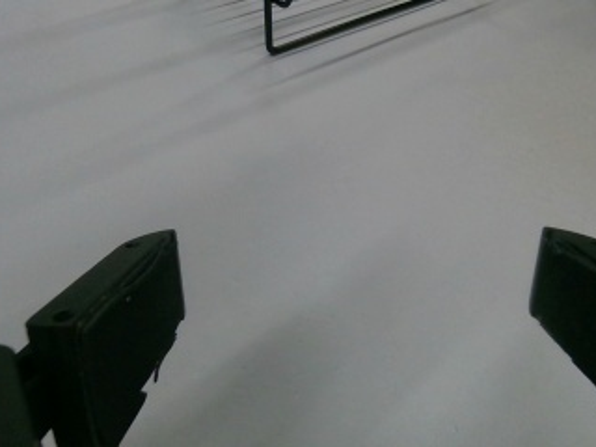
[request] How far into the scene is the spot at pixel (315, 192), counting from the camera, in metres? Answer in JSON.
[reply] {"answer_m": 0.183}
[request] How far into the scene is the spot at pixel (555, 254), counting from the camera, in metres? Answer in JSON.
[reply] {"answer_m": 0.080}
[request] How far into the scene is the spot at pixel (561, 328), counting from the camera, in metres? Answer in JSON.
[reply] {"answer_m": 0.081}
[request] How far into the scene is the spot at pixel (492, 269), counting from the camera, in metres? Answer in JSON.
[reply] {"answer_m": 0.163}
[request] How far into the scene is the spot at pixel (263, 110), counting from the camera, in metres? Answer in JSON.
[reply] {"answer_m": 0.215}
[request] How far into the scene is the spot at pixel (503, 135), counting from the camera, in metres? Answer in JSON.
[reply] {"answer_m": 0.214}
